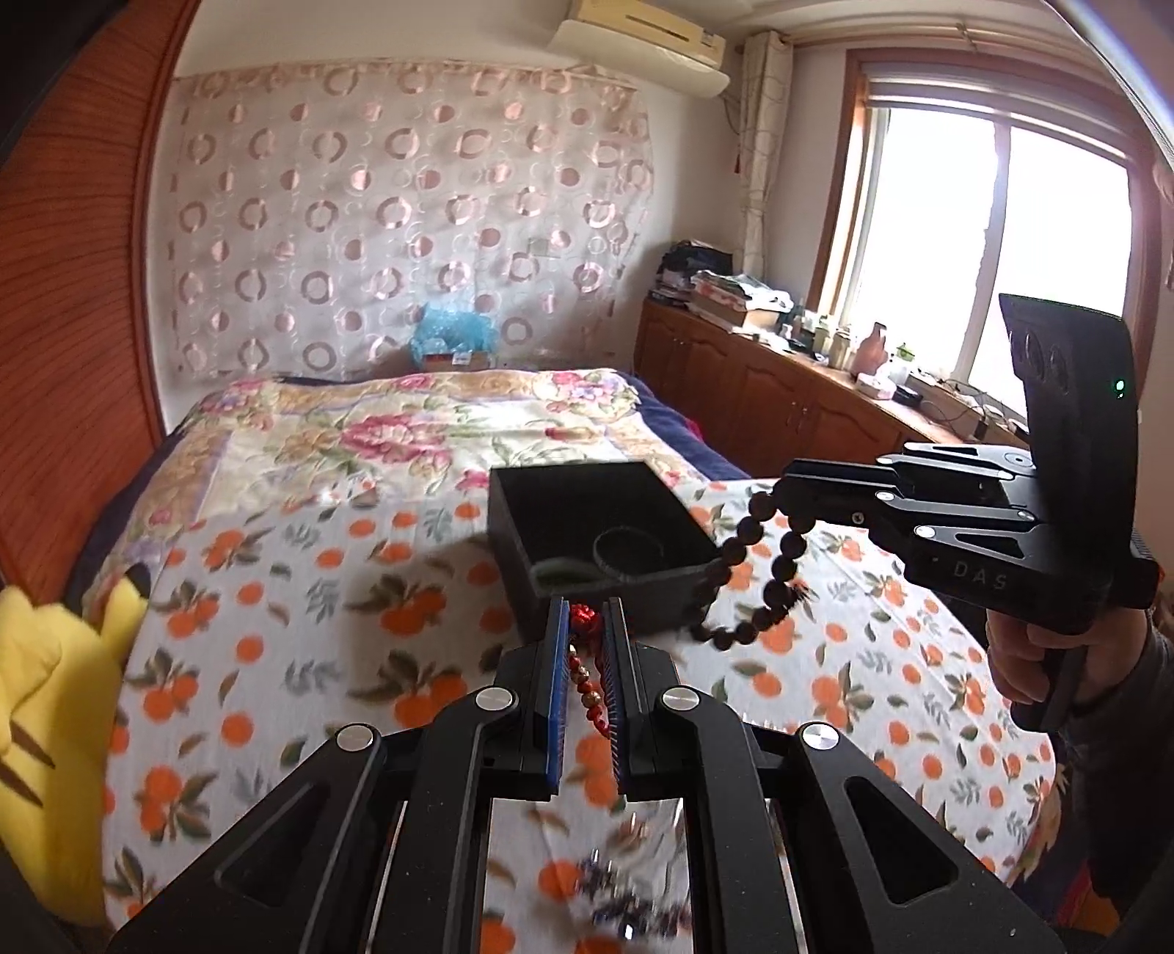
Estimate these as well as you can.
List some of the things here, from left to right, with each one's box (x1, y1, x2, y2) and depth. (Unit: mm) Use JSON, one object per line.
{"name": "floral quilt", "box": [84, 369, 702, 617], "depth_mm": 879}
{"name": "floral quilt", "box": [103, 373, 1061, 954], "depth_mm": 281}
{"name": "blue plastic bag", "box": [410, 304, 497, 367], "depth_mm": 1856}
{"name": "black box", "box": [487, 462, 719, 642], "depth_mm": 339}
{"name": "dark bangle", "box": [592, 525, 666, 583], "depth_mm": 330}
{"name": "wooden cabinet", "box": [634, 302, 957, 477], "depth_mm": 1624}
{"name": "pink bottle", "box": [850, 322, 888, 378], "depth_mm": 1356}

